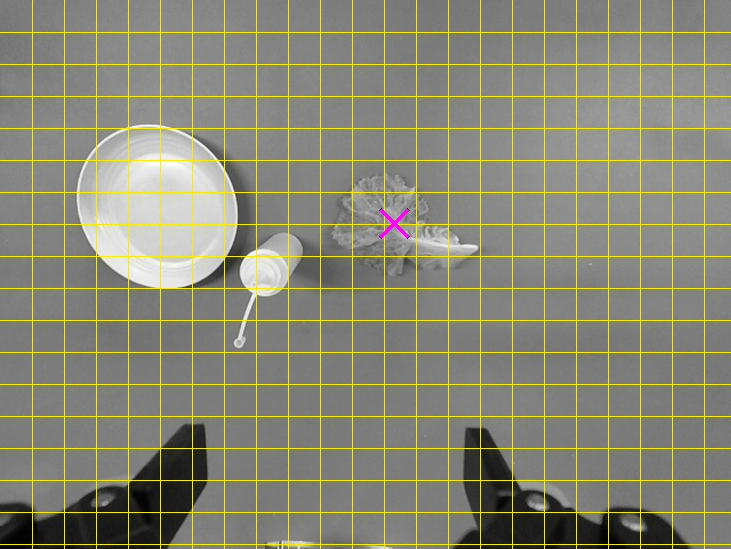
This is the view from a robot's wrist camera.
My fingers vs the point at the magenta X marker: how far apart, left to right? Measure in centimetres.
Right 4.6 centimeters.
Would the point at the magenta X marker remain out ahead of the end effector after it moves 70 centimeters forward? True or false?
False.
